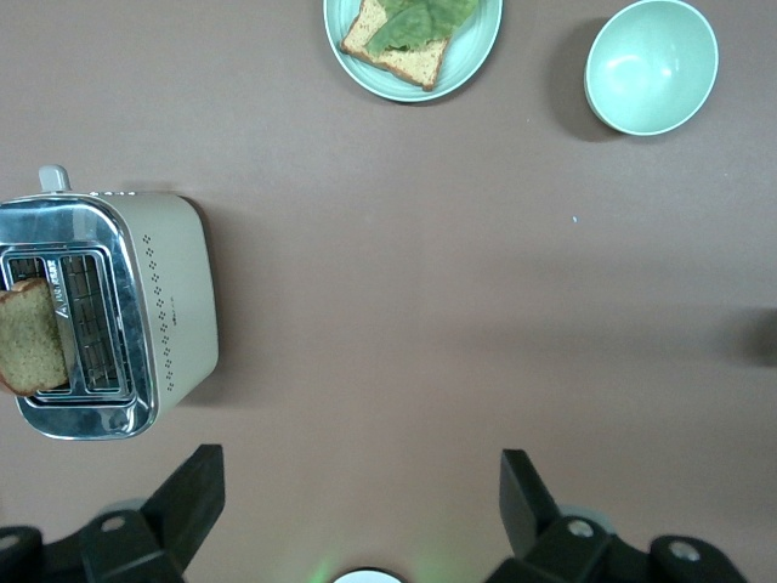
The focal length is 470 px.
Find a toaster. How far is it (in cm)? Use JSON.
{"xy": [119, 255], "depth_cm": 44.3}
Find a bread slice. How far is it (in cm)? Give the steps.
Location: (33, 367)
Opposite edges: (14, 286), (36, 390)
Size in pixels = √((36 − 14)² + (390 − 286)²) = 106 px
True size ≈ 10.5 cm
Distance = focal length × true size ÷ size in pixels = 470 × 10.5 ÷ 106 = 46.6 cm
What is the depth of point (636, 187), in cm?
57.1
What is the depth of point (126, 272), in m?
0.447
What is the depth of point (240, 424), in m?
0.671
